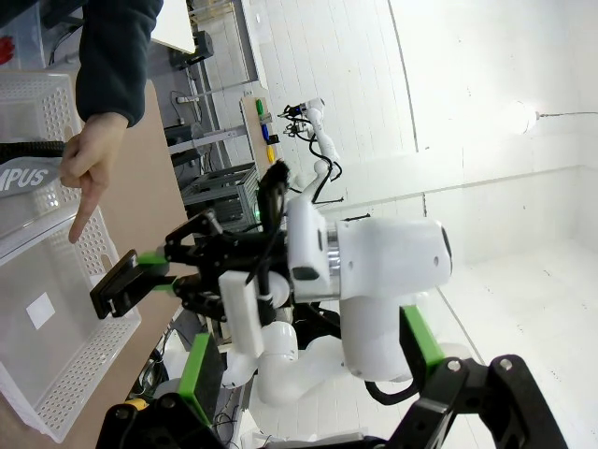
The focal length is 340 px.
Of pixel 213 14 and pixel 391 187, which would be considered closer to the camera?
pixel 213 14

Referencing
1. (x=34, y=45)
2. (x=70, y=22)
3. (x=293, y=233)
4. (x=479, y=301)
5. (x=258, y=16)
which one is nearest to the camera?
(x=293, y=233)

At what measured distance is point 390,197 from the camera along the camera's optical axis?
12.979 ft

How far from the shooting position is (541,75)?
309.8 centimetres

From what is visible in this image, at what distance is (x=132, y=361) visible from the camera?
22.41 inches

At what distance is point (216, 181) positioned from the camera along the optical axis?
8.911 feet

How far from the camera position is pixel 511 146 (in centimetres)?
354.2

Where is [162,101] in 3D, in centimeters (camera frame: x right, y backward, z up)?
(-124.0, -273.2, 114.3)

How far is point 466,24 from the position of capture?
3.002 metres

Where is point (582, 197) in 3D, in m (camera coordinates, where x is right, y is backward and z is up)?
(4.070, -3.668, 0.449)

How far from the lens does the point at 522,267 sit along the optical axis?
3.778 m

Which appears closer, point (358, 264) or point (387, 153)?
point (358, 264)

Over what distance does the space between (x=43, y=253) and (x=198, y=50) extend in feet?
9.810

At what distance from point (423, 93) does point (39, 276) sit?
3.833m

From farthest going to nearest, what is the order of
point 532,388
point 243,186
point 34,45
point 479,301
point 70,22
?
point 479,301 > point 243,186 > point 70,22 > point 34,45 > point 532,388

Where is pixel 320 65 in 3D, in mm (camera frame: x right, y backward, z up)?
(213, -3373, 1754)

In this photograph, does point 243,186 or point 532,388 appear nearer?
point 532,388

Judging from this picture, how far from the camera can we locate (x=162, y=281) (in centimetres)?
37.6

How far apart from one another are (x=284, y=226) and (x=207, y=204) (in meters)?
2.418

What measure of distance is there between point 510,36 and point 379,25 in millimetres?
1618

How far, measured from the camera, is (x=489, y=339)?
9.612 feet

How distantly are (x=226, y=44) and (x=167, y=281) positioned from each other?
357.2 cm

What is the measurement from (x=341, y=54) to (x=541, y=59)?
2.522 metres
